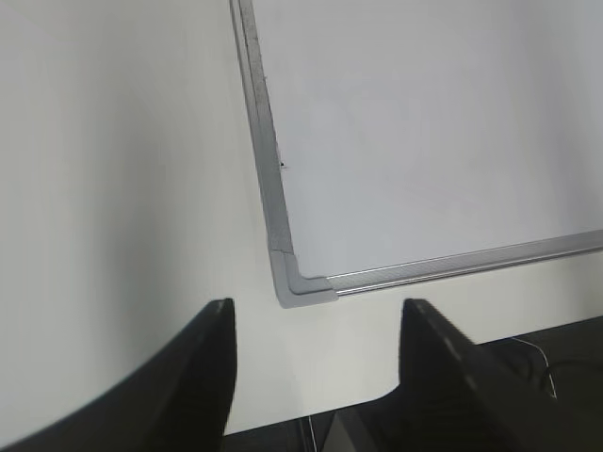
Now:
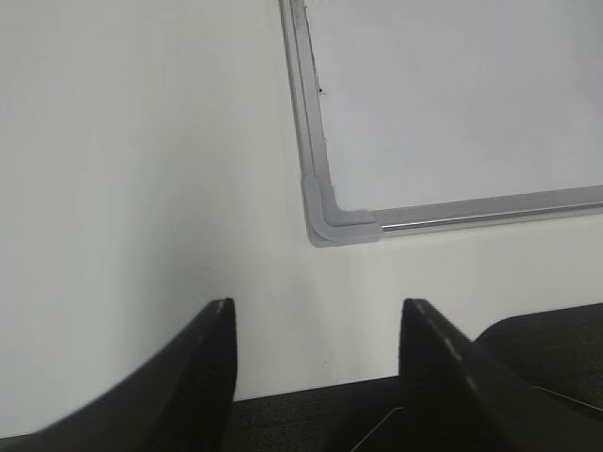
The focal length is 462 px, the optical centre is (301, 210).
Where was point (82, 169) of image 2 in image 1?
[73, 248]
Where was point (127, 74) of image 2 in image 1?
[103, 152]
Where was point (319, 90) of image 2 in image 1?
[281, 164]
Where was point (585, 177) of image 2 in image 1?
[502, 239]
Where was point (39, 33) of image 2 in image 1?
[10, 110]
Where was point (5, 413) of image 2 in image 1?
out of view
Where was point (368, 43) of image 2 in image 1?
[324, 116]
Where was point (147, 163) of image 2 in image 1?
[131, 239]
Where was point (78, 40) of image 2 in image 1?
[51, 117]
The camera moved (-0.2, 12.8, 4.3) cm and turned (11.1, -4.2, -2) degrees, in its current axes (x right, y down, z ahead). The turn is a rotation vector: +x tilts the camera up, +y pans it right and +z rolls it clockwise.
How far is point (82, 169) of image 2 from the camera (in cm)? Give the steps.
Same point in image 1: (73, 248)
Lens distortion: small
With the camera's turn undone = (73, 248) rotated by (-11.1, 4.2, 2) degrees = (104, 330)
Shift in y = 330 − 169 = 161 px
Pixels from centre = 330 − 210 = 120 px
Depth = (focal length × move down − pixels from centre × move ahead) ÷ shift = (462 × 12.8 − 120 × 4.3) ÷ 161 = (5913.6 − 516) ÷ 161 = 5397.6 ÷ 161 = 33.5 cm
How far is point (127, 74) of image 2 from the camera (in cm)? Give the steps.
Same point in image 1: (103, 152)
Lens distortion: small
With the camera's turn undone = (103, 152) rotated by (-11.1, 4.2, 2) degrees = (144, 236)
Shift in y = 236 − 74 = 162 px
Pixels from centre = 236 − 210 = 26 px
Depth = (focal length × move down − pixels from centre × move ahead) ÷ shift = (462 × 12.8 − 26 × 4.3) ÷ 162 = (5913.6 − 111.8) ÷ 162 = 5801.8 ÷ 162 = 35.8 cm
